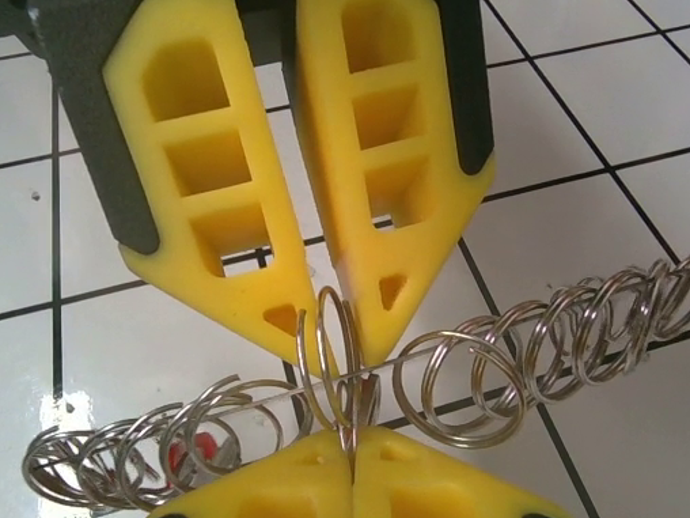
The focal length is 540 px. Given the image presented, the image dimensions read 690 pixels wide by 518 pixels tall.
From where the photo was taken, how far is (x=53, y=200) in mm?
289

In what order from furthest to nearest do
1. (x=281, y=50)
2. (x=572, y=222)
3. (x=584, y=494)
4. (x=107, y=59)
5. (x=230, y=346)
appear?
(x=572, y=222)
(x=230, y=346)
(x=584, y=494)
(x=281, y=50)
(x=107, y=59)

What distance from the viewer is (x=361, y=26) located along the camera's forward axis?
0.08 m

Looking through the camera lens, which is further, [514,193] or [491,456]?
[514,193]

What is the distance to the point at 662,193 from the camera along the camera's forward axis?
0.961ft

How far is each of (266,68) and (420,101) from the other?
286 millimetres

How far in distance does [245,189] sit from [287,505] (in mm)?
45

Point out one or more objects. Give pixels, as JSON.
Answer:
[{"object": "keyring", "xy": [546, 351]}]

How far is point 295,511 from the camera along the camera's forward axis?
7.1 cm

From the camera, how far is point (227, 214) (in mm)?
82

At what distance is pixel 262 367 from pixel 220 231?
0.529 ft

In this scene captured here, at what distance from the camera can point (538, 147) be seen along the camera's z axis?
311 mm

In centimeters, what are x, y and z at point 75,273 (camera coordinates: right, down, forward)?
(-13.4, 0.7, 26.5)

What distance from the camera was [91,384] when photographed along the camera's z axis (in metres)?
0.23

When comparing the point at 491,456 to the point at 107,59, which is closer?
the point at 107,59

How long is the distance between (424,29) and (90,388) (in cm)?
21.7

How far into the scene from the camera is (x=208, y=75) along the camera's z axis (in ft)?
0.27

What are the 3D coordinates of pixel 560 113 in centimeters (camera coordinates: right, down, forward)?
(13.1, -8.8, 32.6)
